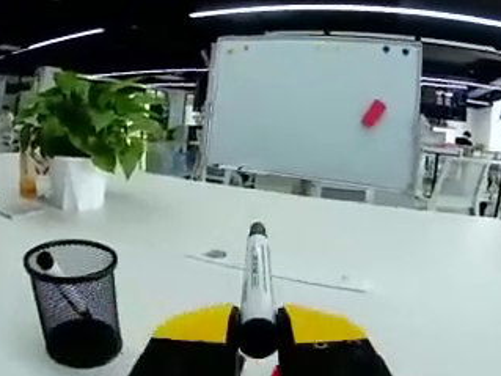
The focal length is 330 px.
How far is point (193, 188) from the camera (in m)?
1.089
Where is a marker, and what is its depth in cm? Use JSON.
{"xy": [256, 285], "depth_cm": 13.0}
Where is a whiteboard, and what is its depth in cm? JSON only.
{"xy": [311, 110], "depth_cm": 131.2}
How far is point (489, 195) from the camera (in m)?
2.884
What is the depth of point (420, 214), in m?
0.871
